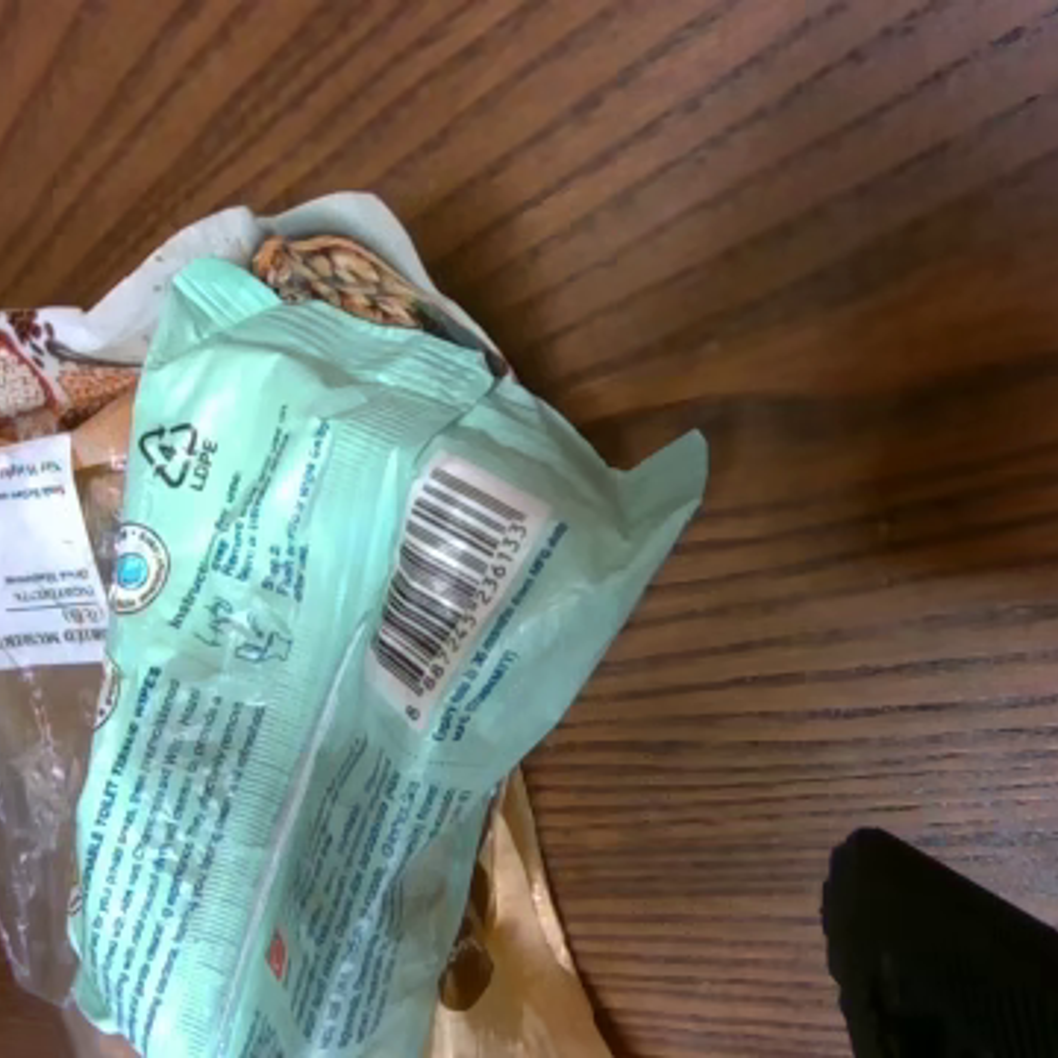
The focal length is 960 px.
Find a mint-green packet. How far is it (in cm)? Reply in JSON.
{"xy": [392, 548], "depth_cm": 11.5}
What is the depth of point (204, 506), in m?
0.13
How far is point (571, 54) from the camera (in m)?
0.12
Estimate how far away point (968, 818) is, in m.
0.13
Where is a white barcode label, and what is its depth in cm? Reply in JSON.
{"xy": [477, 518], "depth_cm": 10.9}
